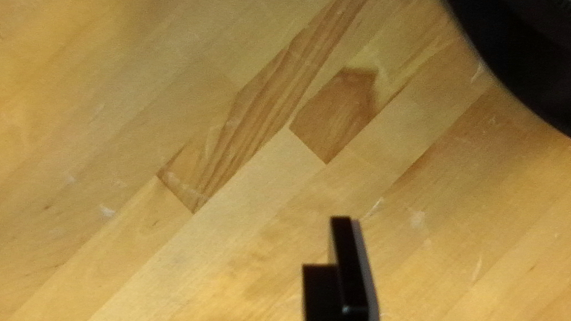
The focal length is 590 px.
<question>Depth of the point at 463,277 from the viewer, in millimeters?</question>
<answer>257 mm or so.</answer>
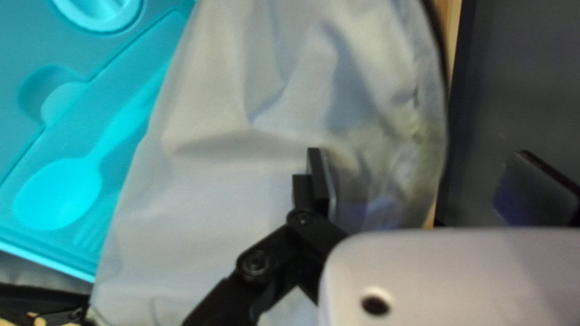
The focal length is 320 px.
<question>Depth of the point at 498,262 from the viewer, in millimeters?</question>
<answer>76 mm or so.</answer>
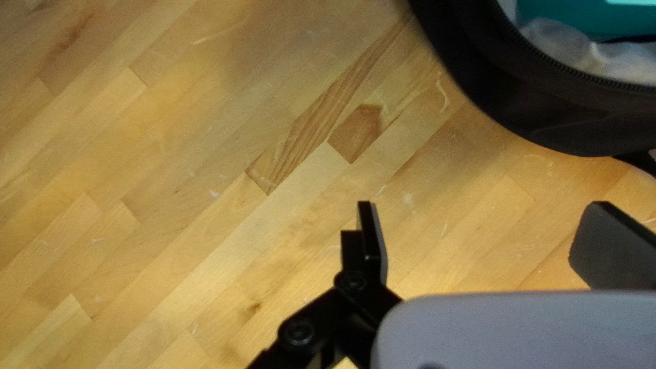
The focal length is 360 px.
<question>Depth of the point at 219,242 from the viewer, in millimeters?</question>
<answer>270 mm or so.</answer>
